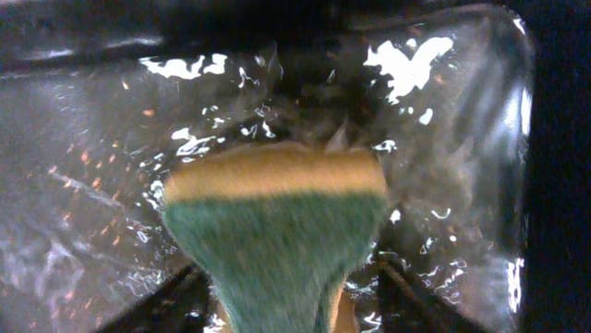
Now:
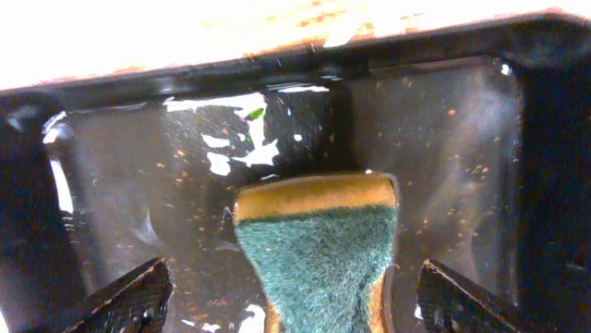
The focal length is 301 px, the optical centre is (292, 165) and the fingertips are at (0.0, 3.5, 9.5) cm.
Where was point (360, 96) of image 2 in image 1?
[332, 60]
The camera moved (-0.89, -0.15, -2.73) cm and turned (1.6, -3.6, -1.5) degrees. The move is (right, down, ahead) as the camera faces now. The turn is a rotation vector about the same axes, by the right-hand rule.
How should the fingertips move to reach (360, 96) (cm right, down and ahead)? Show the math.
Same point in image 1: (332, 60)
Lens distortion: small
With the camera's turn undone = (332, 60) rotated by (-1.6, 3.6, 1.5) degrees = (354, 70)
Shift in y = 70 − 96 = -26 px
Pixels from centre = 70 − 165 = -95 px
Depth = (focal length × move down − pixels from centre × move ahead) ÷ shift = (301 × (-0.15) − (-95) × (-2.73)) ÷ (-26) = (-45.15 − 259.35) ÷ (-26) = -304.5 ÷ (-26) = 11.7 cm
Right of the camera = (x − centre x) × depth ÷ focal length = (360 − 292) × 11.7 ÷ 301 = 2.6 cm
Down from the camera = (y − centre y) × depth ÷ focal length = (96 − 165) × 11.7 ÷ 301 = -2.7 cm
From the fingertips = (right, down, depth) − fingertips = (2.6, -2.7, 11.7) − (0.0, 3.5, 9.5) = (2.6, -6.2, 2.2) cm
If I closed now, would that point be between the fingertips? no
